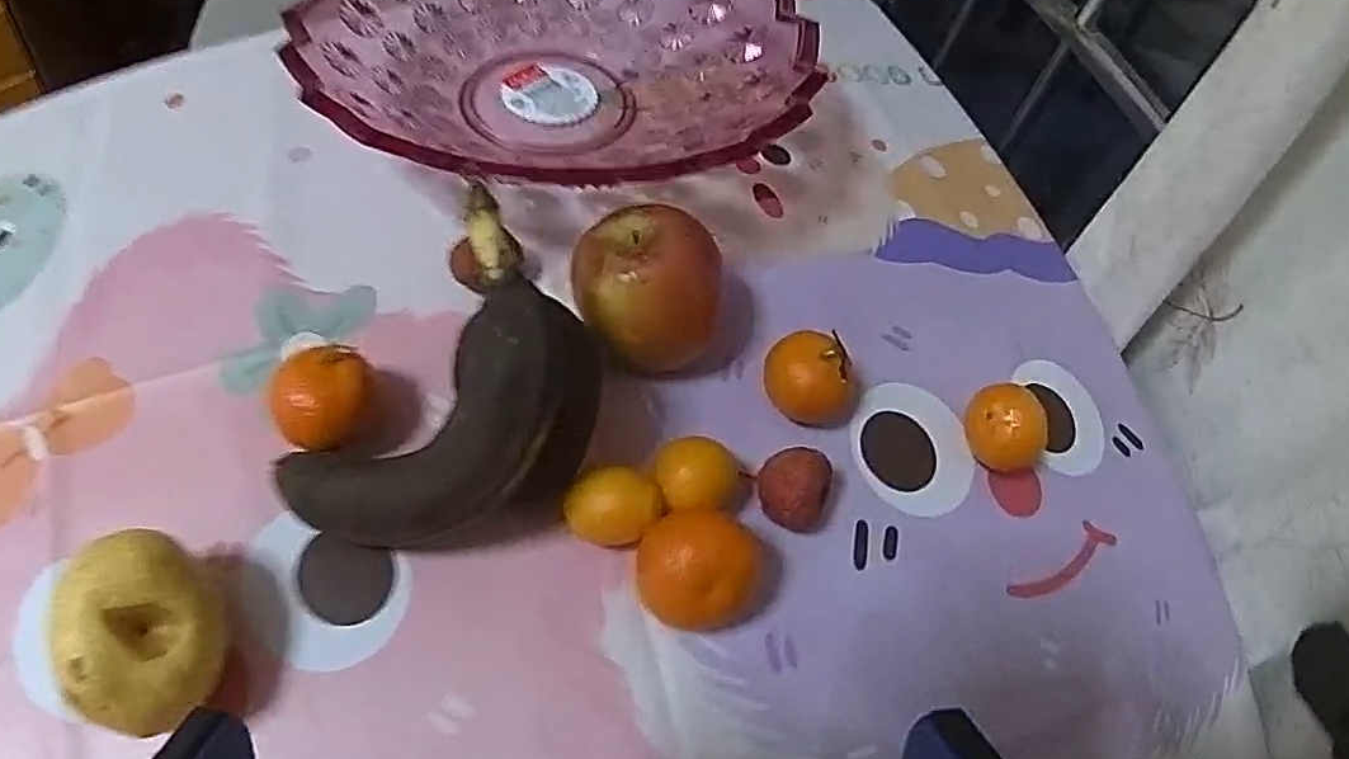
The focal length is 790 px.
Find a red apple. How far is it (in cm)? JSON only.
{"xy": [649, 288], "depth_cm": 29.2}
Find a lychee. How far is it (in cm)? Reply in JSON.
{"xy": [795, 486], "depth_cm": 29.3}
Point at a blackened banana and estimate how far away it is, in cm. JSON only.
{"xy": [475, 446], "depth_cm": 25.9}
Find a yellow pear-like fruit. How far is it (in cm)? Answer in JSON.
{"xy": [137, 608], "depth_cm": 23.2}
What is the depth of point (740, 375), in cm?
33.9
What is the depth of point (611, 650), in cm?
28.9
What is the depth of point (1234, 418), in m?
0.313
